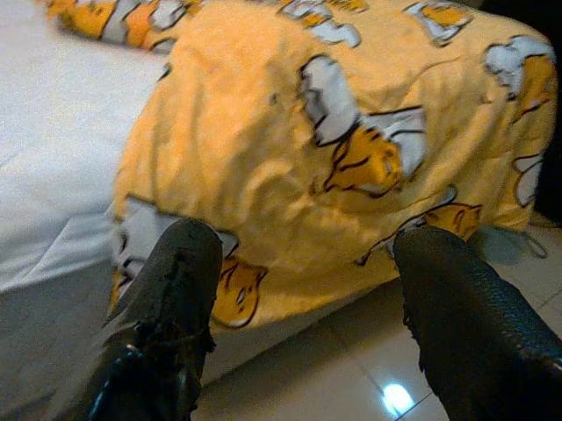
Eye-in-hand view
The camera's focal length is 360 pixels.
Input: If I'm looking through this camera, how far away is point x=35, y=198?
A. 541 millimetres
B. 384 millimetres
Output: B
Input: farther from camera: point x=313, y=238 or point x=150, y=313?
A. point x=313, y=238
B. point x=150, y=313
Output: A
Input: What is the distance between point x=35, y=198 and point x=150, y=313, measured point to point?
A. 663 millimetres
B. 404 millimetres
C. 1089 millimetres
D. 246 millimetres
Output: B
Input: Which is nearer to us in this shot, point x=534, y=143 or point x=298, y=288?
A. point x=534, y=143
B. point x=298, y=288
Output: B
Input: What's the camera depth reading for point x=67, y=220?
A. 208 millimetres
B. 390 millimetres
Output: B
Input: Estimate the camera's range to point x=247, y=37.
A. 471 millimetres
B. 889 millimetres
Output: A
